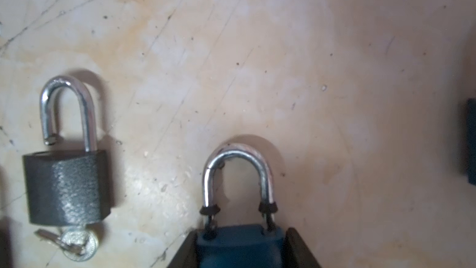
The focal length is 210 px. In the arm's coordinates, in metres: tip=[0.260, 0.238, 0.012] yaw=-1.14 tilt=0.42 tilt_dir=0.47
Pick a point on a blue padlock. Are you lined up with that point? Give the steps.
Blue padlock: pixel (239, 251)
Where the gripper would land: (237, 244)
Gap right in the image ≈ 0.000 m
Gap up in the image ≈ 0.005 m, after correcting for the viewing angle (in raw pixels, the point is below the landing spot)
Image right, in the arm's axes = (cos(yaw), sin(yaw)) = (cos(-1.14), sin(-1.14)) = (0.418, -0.909)
Image up, in the arm's axes = (-sin(yaw), cos(yaw)) = (0.909, 0.418)
Move = gap right × image right + gap up × image up = 0.000 × (0.418, -0.909) + 0.005 × (0.909, 0.418) = (0.005, 0.002) m
Goal = tip + move = (0.260, 0.238) + (0.005, 0.002) = (0.265, 0.240) m
Distance to move = √(0.005² + 0.002²) = 0.005 m
Lined up (within 0.02 m)? 0.005 < 0.02, so yes
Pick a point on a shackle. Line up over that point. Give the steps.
Shackle: pixel (61, 80)
Where the gripper would land: (237, 244)
Gap right in the image ≈ -0.075 m
Gap up in the image ≈ 0.070 m
Image right, in the arm's axes = (cos(yaw), sin(yaw)) = (cos(-1.14), sin(-1.14)) = (0.418, -0.909)
Image up, in the arm's axes = (-sin(yaw), cos(yaw)) = (0.909, 0.418)
Move = gap right × image right + gap up × image up = -0.075 × (0.418, -0.909) + 0.070 × (0.909, 0.418) = (0.032, 0.097) m
Goal = tip + move = (0.260, 0.238) + (0.032, 0.097) = (0.292, 0.335) m
Distance to move = √(0.032² + 0.097²) = 0.102 m
Lined up before moving (within 0.02 m)? 0.102 ≥ 0.02, so no
